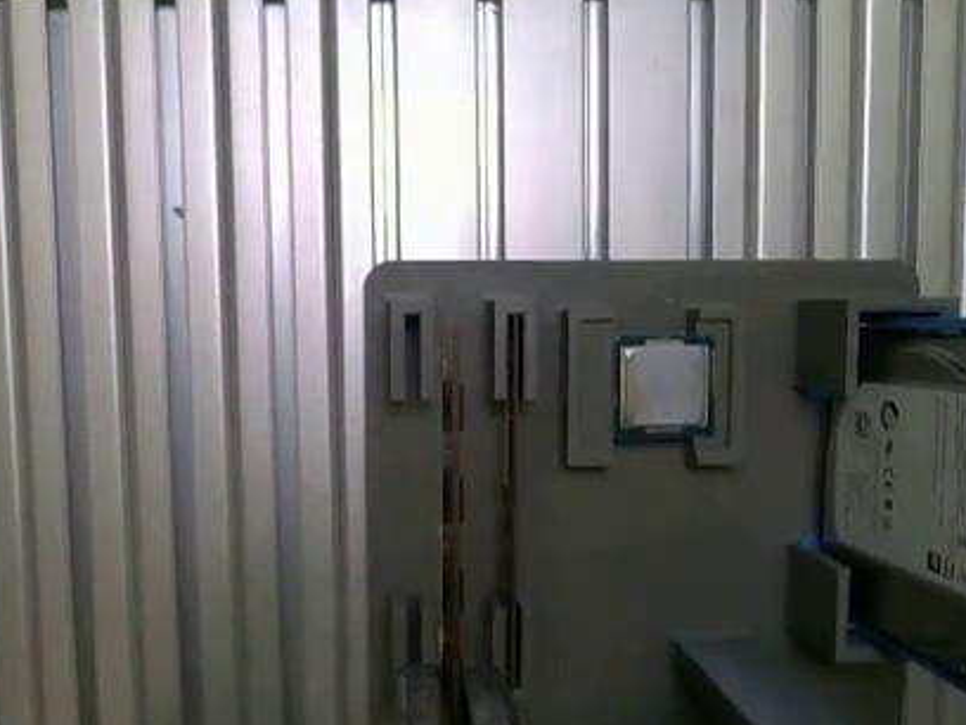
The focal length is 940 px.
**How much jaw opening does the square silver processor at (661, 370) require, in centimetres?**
3.3 cm

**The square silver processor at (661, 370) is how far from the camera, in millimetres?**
334 mm

